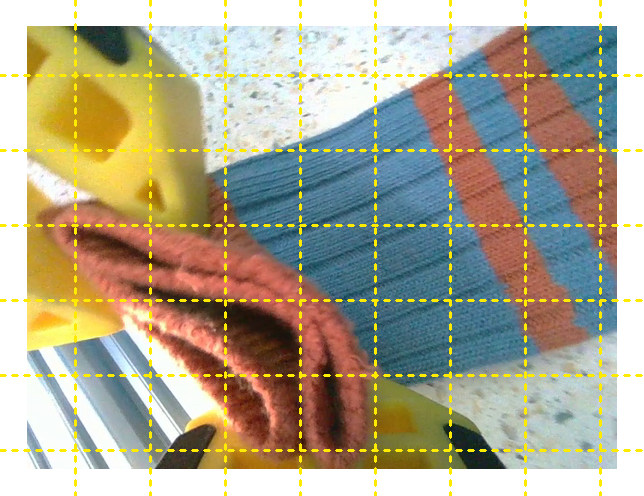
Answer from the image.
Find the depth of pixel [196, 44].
It's 5.8 inches away.
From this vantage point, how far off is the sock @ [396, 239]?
Roughly 3.8 inches.
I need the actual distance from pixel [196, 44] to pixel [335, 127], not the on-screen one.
My estimate is 3.2 inches.
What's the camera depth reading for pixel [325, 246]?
It's about 4.1 inches away.
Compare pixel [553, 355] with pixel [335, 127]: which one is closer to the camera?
Pixel [553, 355] is nearer the lens.
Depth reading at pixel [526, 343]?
3.4 inches or so.
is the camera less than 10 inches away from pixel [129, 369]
Yep
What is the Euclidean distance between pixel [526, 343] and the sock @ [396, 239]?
Just about 1.6 inches.
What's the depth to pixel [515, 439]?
Looks like 3.5 inches.
